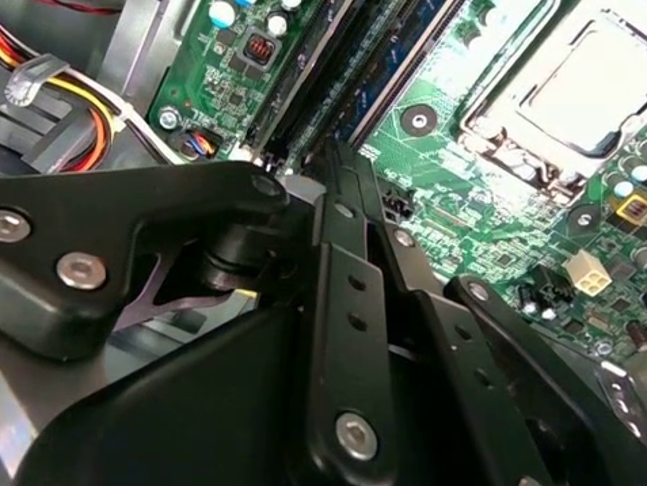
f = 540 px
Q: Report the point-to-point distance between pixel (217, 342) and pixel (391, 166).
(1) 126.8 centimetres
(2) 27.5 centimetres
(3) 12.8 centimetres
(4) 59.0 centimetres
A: 3
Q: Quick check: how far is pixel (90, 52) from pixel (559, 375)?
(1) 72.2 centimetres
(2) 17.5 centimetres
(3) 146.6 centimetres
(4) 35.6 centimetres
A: 2
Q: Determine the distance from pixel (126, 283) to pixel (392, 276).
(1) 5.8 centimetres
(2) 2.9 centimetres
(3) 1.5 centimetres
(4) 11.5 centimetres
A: 1
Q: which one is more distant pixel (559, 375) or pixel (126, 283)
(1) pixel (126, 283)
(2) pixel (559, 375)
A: 2
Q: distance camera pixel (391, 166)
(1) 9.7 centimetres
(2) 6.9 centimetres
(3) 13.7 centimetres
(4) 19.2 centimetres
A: 4
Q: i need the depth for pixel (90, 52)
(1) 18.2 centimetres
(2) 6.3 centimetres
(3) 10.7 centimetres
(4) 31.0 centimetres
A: 1
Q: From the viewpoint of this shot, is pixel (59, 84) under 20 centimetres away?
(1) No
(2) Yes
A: 2
